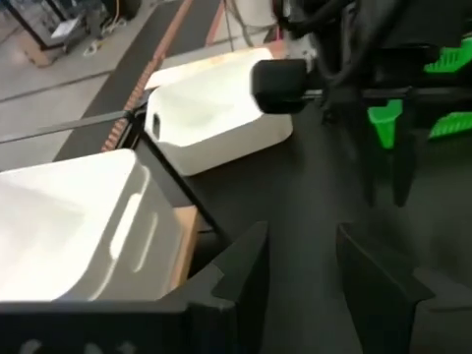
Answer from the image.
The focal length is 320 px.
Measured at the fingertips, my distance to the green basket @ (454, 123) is 334 mm.
